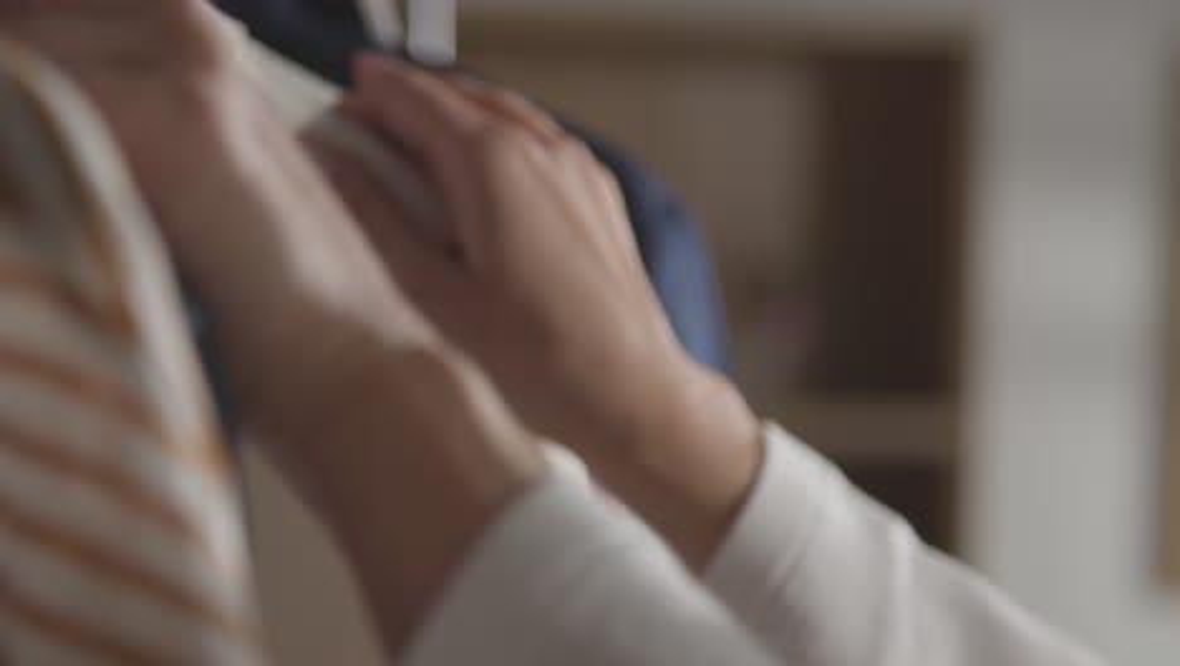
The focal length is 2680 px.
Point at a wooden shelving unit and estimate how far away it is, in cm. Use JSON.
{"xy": [800, 215], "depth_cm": 348.0}
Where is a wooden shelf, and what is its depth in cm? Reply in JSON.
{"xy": [876, 430], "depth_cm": 327.0}
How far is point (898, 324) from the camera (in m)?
3.41
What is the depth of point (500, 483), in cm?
88.6
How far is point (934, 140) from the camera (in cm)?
331.3
